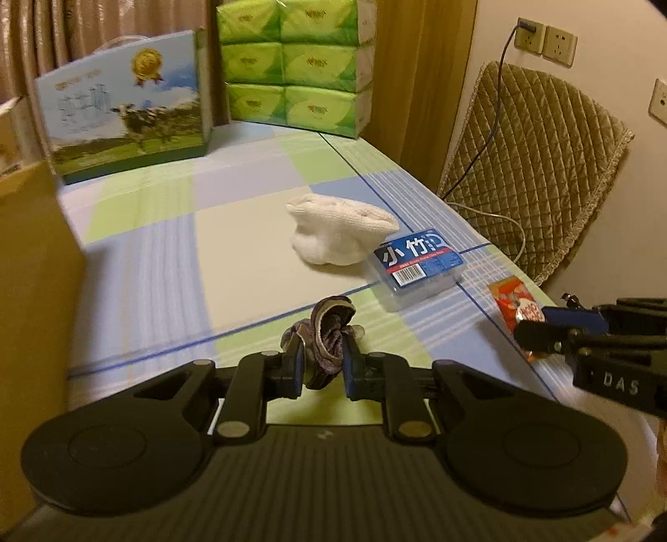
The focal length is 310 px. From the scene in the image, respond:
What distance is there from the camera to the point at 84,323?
0.219 metres

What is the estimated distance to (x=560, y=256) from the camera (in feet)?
1.828

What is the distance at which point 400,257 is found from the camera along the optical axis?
0.257 metres

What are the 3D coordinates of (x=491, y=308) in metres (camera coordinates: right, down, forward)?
(0.156, 0.040, 0.261)

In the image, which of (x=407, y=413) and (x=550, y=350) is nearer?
(x=407, y=413)

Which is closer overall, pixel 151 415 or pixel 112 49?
pixel 151 415

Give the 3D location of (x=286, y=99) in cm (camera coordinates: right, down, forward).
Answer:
(-6.7, -29.0, 49.0)

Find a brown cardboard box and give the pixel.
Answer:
(38, 267)

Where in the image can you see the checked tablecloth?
(175, 259)

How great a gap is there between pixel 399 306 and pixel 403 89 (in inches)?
24.92

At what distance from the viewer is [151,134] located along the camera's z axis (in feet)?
1.268

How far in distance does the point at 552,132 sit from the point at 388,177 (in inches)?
18.10

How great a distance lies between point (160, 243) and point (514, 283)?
0.332 m

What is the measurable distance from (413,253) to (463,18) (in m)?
0.776

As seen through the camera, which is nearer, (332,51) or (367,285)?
(367,285)

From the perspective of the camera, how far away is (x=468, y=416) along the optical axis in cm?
6.1

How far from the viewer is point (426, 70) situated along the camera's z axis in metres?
0.656

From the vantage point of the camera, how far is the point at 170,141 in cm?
40.7

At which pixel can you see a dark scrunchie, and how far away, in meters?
(329, 338), 0.146 meters

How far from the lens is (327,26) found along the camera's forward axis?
368 millimetres
